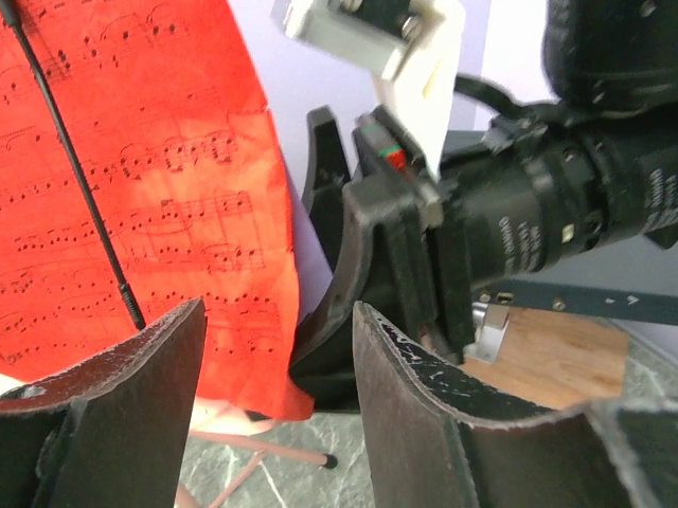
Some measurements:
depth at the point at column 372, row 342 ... 0.109 m
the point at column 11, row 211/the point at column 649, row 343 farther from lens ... The point at column 649, row 343
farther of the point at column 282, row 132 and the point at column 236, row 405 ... The point at column 282, row 132
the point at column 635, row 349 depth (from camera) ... 0.764 m
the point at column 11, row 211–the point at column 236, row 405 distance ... 0.129 m
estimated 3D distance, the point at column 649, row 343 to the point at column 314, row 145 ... 0.793 m
